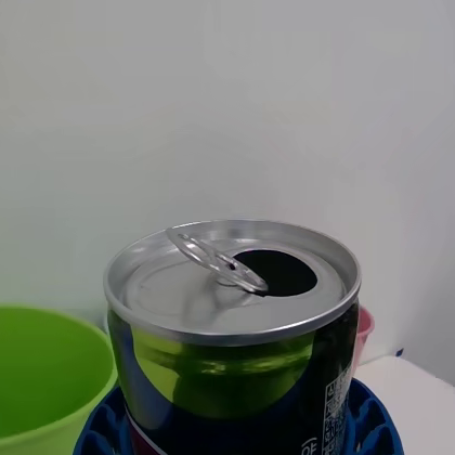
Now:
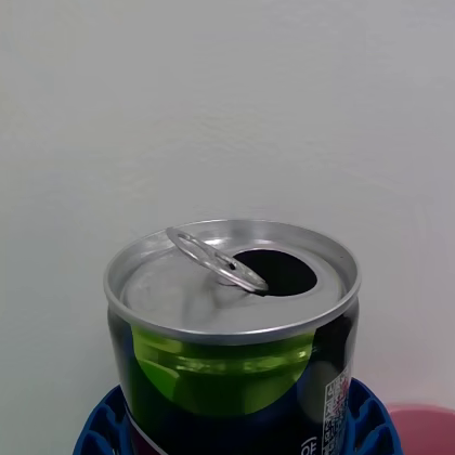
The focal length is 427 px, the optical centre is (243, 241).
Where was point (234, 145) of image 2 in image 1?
[192, 123]
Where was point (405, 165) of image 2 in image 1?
[263, 140]
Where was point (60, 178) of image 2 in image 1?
[123, 129]
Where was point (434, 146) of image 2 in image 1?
[276, 132]
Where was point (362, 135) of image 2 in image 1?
[244, 124]
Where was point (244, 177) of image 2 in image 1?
[195, 137]
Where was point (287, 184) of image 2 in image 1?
[213, 143]
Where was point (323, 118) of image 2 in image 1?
[228, 114]
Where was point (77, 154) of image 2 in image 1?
[131, 120]
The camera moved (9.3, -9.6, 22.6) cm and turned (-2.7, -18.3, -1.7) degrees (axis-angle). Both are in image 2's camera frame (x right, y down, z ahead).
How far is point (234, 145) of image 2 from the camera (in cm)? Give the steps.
In image 1: (192, 123)
Lens distortion: small
Without the rotation = (192, 123) rotated by (2.7, 18.3, 1.7) degrees = (334, 100)
Shift in x = 334 - 234 = 100 px
Pixels from centre = 334 - 243 = 91 px
Depth = (focal length × move right - pixels from centre × move ahead) / shift = (427 × 9.3 - 91 × 22.6) / 100 = (3971.1 - 2056.6) / 100 = 1914.5 / 100 = 19.1 cm
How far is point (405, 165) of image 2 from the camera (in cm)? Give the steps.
In image 1: (263, 140)
Lens distortion: small
Without the rotation = (263, 140) rotated by (2.7, 18.3, 1.7) degrees = (412, 113)
Shift in y = 113 - 165 = -52 px
Pixels from centre = 113 - 241 = -128 px
Depth = (focal length × move down - pixels from centre × move ahead) / shift = (427 × (-9.6) - (-128) × 22.6) / (-52) = (-4099.2 - (-2892.8)) / (-52) = -1206.4 / (-52) = 23.2 cm
